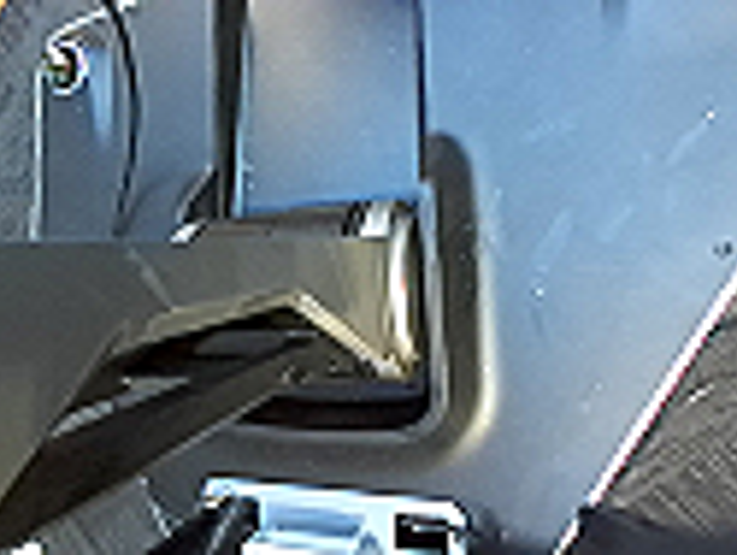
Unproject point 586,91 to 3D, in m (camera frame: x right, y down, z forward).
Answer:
(0.156, -0.134, 0.385)

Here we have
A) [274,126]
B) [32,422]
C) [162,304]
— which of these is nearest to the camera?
[32,422]

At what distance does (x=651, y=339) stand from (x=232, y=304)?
0.959ft

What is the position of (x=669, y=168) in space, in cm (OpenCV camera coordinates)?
(20.2, -7.4, 36.5)

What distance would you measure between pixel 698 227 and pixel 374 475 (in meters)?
0.288

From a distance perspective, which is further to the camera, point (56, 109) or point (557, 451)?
point (56, 109)

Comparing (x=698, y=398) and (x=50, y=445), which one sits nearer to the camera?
(x=50, y=445)

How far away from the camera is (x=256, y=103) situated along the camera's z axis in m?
0.495

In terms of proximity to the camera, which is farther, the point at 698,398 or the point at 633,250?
the point at 698,398

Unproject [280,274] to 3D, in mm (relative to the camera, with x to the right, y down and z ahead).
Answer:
(-39, -1, 226)

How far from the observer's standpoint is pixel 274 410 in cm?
43.1

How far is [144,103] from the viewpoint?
49.9 cm

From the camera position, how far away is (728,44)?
1.187 ft

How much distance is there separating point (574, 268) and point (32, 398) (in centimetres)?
34.5

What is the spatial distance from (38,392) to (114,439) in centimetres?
4.3

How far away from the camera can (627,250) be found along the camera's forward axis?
0.366 metres

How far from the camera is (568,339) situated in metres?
0.372

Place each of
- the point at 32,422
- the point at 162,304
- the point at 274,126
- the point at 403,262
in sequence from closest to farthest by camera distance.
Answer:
the point at 32,422 → the point at 162,304 → the point at 403,262 → the point at 274,126

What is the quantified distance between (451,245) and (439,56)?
156mm

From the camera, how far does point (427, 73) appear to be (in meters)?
0.423

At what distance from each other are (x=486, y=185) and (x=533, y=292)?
0.086 metres

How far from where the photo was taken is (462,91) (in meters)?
0.411

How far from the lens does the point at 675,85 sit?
36.9 cm
